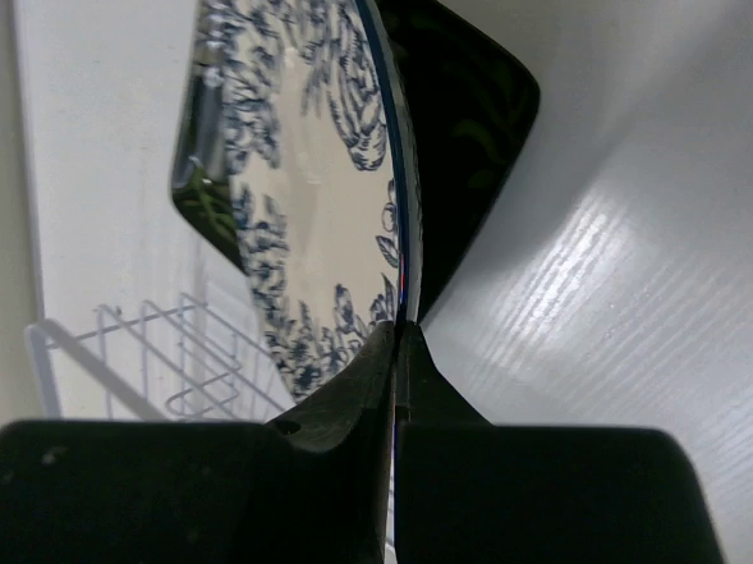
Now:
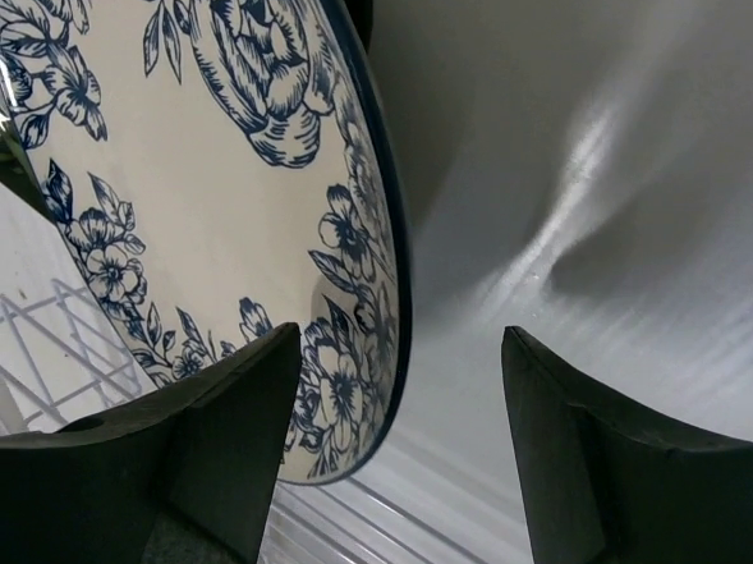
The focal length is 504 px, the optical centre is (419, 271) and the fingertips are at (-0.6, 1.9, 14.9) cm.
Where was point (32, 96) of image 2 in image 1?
[242, 138]
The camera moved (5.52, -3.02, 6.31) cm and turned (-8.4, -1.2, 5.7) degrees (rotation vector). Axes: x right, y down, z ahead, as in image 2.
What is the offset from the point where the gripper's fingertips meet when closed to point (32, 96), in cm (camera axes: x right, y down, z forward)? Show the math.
Same point in image 1: (242, 138)
Lens distortion: small
With the camera's turn undone = (242, 138) rotated by (8.4, 1.2, -5.7) degrees = (229, 76)
Parallax in x = 229 − 32 = 197 px
Pixels from centre = 229 − 419 = -190 px
Depth = (focal length × move right − pixels from centre × move ahead) ÷ parallax = (504 × 5.52 − (-190) × 6.31) ÷ 197 = (2782.08 − (-1198.9)) ÷ 197 = 3980.98 ÷ 197 = 20.2 cm
Right of the camera ≈ -15.7 cm
Down from the camera ≈ -7.1 cm
From the fingertips = (right, down, depth) − fingertips = (-15.7, -7.1, 20.2) − (-0.6, 1.9, 14.9) = (-15.1, -9.0, 5.3) cm
If I closed now, would that point be between the fingertips? no
